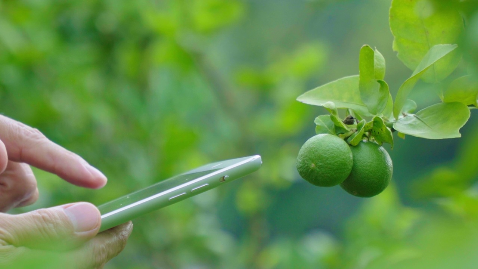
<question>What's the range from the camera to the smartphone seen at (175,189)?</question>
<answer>Around 548mm.</answer>
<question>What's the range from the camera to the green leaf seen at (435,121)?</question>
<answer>Around 453mm.</answer>
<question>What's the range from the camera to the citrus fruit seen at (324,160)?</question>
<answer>Around 458mm.</answer>
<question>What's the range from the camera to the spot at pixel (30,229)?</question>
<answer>Around 567mm.</answer>
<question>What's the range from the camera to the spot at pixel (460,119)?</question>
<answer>Around 438mm.</answer>
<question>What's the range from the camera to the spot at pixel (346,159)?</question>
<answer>Around 463mm.</answer>
